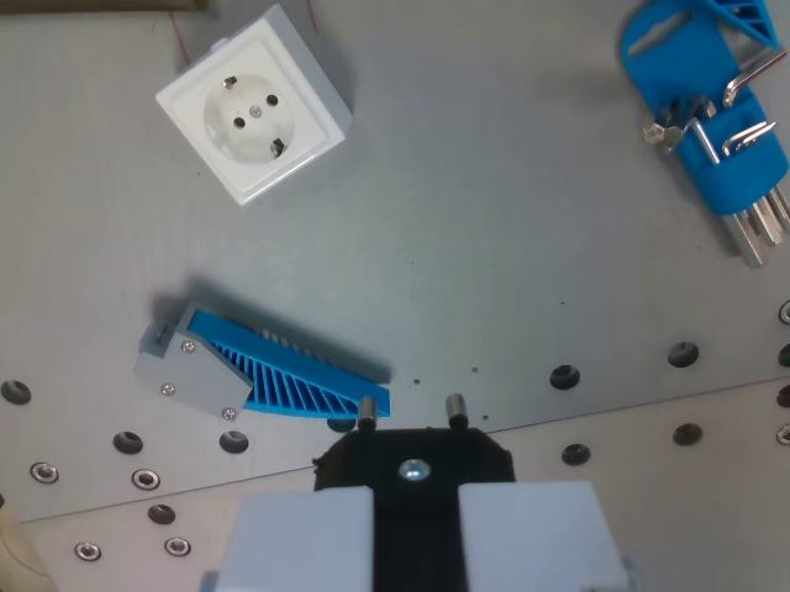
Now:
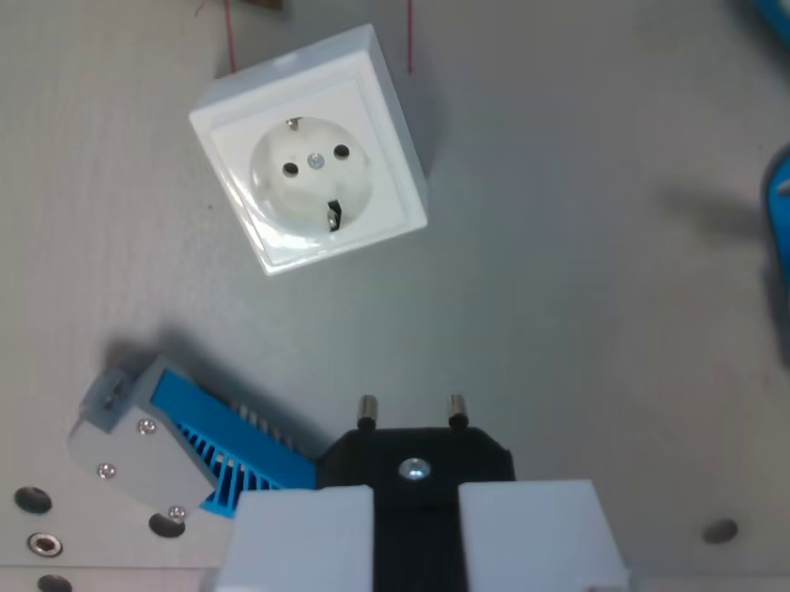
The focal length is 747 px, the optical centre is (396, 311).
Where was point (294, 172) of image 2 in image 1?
[242, 124]
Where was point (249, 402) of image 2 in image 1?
[270, 326]
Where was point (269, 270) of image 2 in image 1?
[242, 201]
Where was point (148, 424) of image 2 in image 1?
[189, 345]
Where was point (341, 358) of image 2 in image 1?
[328, 273]
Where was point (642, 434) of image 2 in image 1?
[587, 284]
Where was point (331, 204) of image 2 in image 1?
[275, 141]
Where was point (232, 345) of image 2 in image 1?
[243, 281]
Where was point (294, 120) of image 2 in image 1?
[227, 81]
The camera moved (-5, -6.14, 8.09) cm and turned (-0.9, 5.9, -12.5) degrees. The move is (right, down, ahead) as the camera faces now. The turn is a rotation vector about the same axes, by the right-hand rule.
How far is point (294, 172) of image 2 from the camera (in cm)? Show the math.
In image 1: (242, 124)
Lens distortion: small
Without the rotation = (242, 124) rotated by (0.9, -5.9, 12.5) degrees = (207, 69)
Shift in y = 69 - 172 = -103 px
Pixels from centre = 69 - 311 = -242 px
Depth = (focal length * move down - pixels from centre * move ahead) / shift = (747 * (-6.14) - (-242) * 8.09) / (-103) = (-4586.58 - (-1957.78)) / (-103) = -2628.8 / (-103) = 25.5 cm
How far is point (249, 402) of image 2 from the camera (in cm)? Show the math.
In image 1: (270, 326)
Lens distortion: small
Without the rotation = (270, 326) rotated by (0.9, -5.9, 12.5) degrees = (191, 278)
Shift in y = 278 - 402 = -124 px
Pixels from centre = 278 - 311 = -33 px
Depth = (focal length * move down - pixels from centre * move ahead) / shift = (747 * (-6.14) - (-33) * 8.09) / (-124) = (-4586.58 - (-266.97)) / (-124) = -4319.61 / (-124) = 34.8 cm
